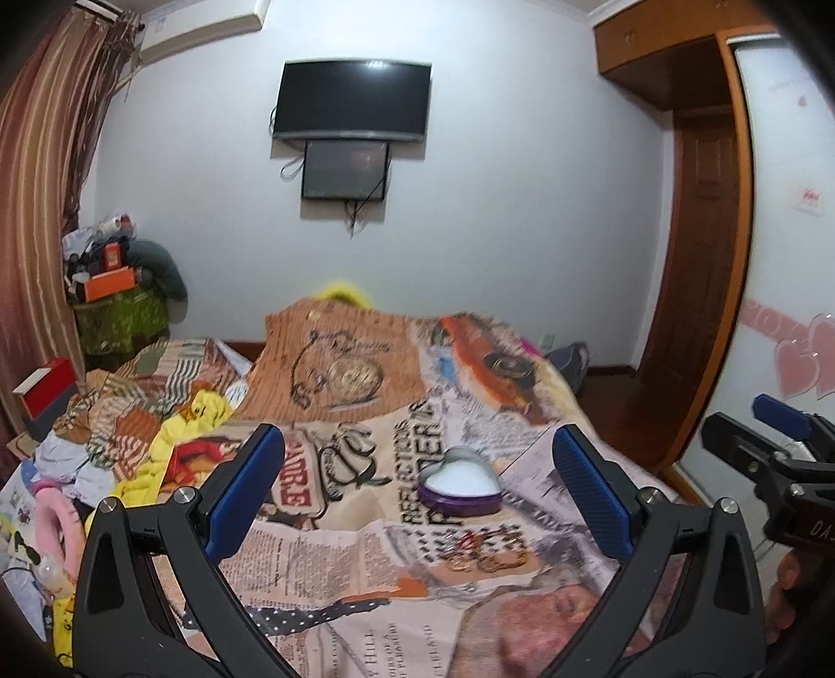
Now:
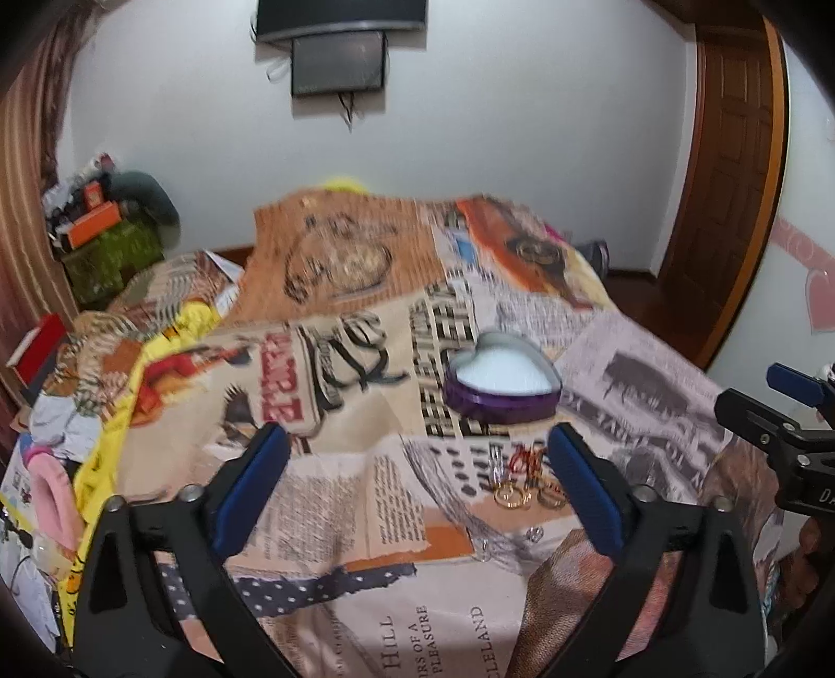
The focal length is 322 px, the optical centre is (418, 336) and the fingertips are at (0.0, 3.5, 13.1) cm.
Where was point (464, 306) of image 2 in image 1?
[437, 426]
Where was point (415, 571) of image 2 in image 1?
[389, 602]
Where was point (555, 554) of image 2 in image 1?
[485, 599]
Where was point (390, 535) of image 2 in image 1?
[373, 581]
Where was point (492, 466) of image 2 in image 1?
[447, 543]
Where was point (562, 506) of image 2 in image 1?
[494, 571]
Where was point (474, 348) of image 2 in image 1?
[442, 461]
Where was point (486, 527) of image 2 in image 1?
[439, 581]
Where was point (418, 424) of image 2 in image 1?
[396, 514]
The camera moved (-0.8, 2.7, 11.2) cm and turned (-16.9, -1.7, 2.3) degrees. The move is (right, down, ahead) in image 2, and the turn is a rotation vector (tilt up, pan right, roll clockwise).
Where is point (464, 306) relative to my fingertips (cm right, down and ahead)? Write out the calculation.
Same point in image 1: (437, 426)
Lens distortion: too large to triangulate
Depth ≈ 37.7 cm
Right of the camera = (x − centre x) × depth / focal length = (464 − 418) × 37.7 / 322 = 5.4 cm
Down from the camera = (y − centre y) × depth / focal length = (306 − 336) × 37.7 / 322 = -3.5 cm
From the fingertips = (right, down, depth) − fingertips = (5.4, -3.5, 37.7) − (0.0, 3.5, 13.1) = (5.4, -7.0, 24.6) cm
Between the fingers? no
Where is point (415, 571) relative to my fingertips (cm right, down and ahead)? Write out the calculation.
Same point in image 1: (389, 602)
Lens distortion: too large to triangulate
Depth ≈ 13.9 cm
Right of the camera ≈ -0.2 cm
Down from the camera ≈ 12.7 cm
From the fingertips = (right, down, depth) − fingertips = (-0.2, 12.7, 13.9) − (0.0, 3.5, 13.1) = (-0.2, 9.2, 0.8) cm
Between the fingers? no
